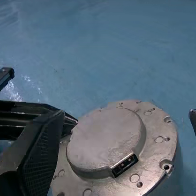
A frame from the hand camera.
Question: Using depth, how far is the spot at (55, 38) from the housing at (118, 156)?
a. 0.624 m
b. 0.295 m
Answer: b. 0.295 m

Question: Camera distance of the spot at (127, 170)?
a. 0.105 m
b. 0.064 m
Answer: a. 0.105 m

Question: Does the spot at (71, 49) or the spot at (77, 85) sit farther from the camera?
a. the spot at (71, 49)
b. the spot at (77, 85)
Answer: a. the spot at (71, 49)

